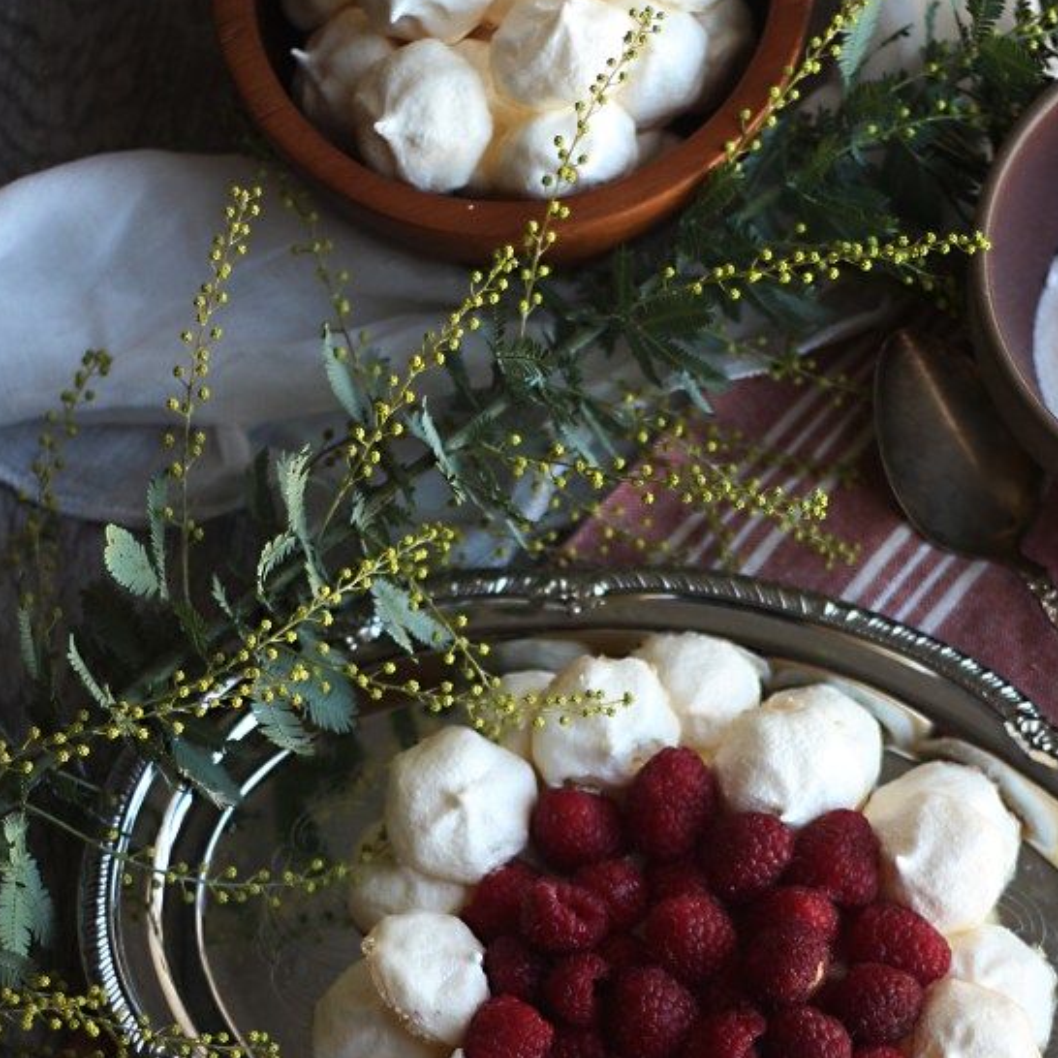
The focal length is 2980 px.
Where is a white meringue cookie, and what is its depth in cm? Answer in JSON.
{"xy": [946, 841], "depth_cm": 73.7}
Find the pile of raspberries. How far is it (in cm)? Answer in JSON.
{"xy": [698, 971], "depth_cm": 72.6}
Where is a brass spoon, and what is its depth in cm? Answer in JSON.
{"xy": [995, 520], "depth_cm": 79.6}
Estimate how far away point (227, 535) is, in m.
0.804
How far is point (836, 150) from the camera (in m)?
0.756
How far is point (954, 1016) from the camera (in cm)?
72.5
